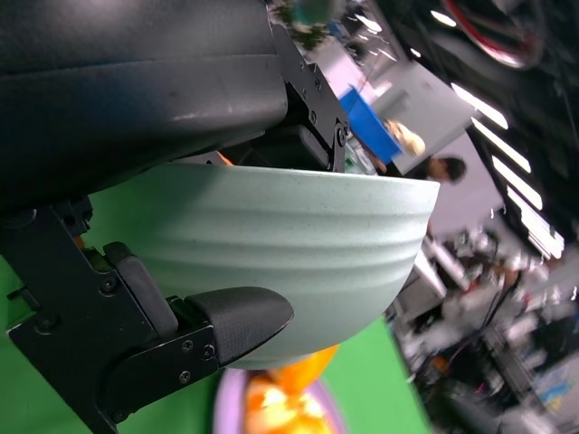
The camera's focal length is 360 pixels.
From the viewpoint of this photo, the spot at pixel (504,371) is 297.7 cm away.
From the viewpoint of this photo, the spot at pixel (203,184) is 9.4 cm away.
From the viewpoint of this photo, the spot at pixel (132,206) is 10.1 cm away.
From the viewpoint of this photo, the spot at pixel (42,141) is 4.8 cm away.
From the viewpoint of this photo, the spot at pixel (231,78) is 6.5 cm away.
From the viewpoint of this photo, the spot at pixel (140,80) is 5.3 cm away.
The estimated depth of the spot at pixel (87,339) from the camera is 6.8 cm.
